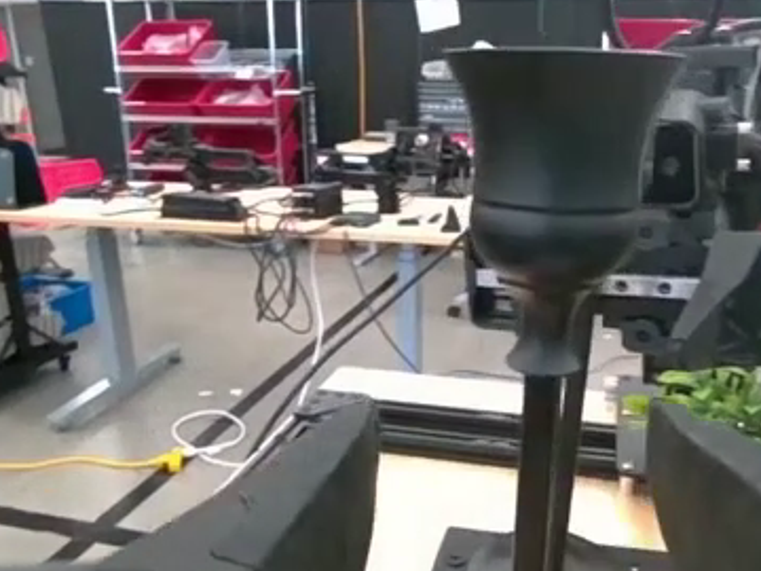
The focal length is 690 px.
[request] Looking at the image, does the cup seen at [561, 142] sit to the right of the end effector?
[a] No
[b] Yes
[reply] b
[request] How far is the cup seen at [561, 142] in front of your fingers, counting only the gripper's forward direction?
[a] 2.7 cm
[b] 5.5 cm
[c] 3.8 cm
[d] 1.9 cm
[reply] b
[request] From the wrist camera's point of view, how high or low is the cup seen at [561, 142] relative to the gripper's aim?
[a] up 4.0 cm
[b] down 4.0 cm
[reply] a
